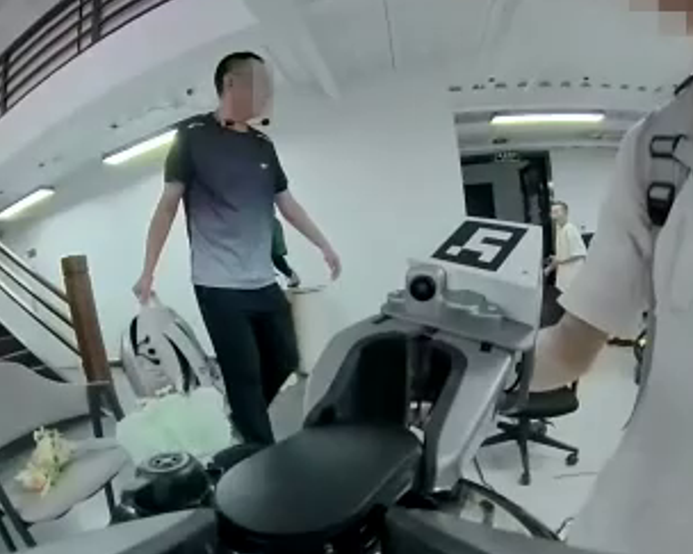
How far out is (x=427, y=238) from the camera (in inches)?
119.50

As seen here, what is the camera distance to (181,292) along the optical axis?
333.3 cm

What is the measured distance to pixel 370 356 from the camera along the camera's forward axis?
206 mm

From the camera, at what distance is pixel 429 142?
3.015m

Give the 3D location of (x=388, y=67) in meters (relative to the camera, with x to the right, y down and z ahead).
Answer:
(0.411, -1.904, 3.014)

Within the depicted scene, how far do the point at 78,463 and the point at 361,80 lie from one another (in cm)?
341.0

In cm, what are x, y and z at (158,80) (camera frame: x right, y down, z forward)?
(-129.5, -148.5, 218.7)

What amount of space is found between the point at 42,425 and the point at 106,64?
2.410 m

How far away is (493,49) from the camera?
2684 mm

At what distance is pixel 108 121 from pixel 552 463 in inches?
165.47

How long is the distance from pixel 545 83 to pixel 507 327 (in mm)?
4080

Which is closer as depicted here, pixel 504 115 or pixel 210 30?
pixel 210 30

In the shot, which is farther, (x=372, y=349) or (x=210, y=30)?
(x=210, y=30)

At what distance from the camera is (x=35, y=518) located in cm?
47.9

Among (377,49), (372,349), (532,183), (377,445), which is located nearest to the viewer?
(377,445)

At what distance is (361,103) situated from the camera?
3.062 meters

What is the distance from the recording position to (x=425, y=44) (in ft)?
8.798

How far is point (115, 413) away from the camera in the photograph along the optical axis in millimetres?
919

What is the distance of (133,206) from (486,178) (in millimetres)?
4334

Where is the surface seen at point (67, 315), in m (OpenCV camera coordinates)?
(-2.293, 0.235, 2.291)

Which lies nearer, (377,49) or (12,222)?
(377,49)

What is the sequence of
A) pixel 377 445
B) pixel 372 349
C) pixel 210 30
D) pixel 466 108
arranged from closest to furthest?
pixel 377 445
pixel 372 349
pixel 210 30
pixel 466 108

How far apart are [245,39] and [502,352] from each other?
2493 mm
